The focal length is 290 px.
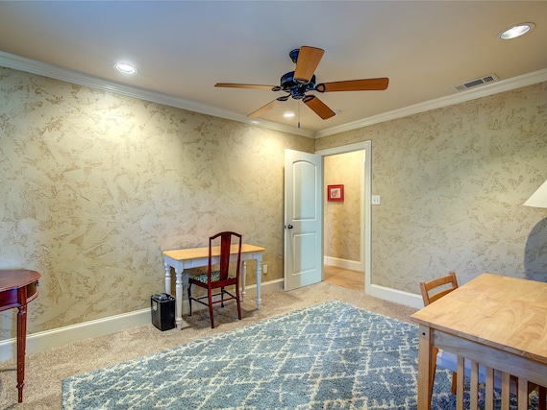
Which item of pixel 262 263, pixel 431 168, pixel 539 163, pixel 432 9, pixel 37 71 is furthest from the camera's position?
pixel 262 263

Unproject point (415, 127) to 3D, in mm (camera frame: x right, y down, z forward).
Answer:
(1705, -938, 3540)

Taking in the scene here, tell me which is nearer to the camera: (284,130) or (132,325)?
(132,325)

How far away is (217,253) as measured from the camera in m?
3.02

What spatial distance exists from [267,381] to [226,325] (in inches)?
40.1

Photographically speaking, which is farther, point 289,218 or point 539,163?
point 289,218

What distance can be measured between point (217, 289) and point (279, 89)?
248cm

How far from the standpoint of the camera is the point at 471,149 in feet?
10.2

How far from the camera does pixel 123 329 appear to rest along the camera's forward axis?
2759 millimetres

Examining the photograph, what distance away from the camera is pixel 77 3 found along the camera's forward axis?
63.6 inches

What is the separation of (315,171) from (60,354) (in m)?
3.72

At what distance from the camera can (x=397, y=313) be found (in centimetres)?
332

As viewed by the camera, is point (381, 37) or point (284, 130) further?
point (284, 130)

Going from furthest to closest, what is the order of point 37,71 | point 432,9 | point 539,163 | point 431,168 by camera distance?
point 431,168, point 539,163, point 37,71, point 432,9

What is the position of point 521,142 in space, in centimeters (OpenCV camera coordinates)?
(233, -59, 282)

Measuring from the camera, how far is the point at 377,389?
1.94m

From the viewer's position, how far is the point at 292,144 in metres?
4.40

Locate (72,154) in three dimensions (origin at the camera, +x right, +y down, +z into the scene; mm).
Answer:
(-1816, -458, 2486)

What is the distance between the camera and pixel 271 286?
160 inches

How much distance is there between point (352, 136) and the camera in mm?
4228

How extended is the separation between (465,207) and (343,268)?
295 centimetres

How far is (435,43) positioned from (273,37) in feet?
3.88

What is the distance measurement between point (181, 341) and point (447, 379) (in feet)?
6.94
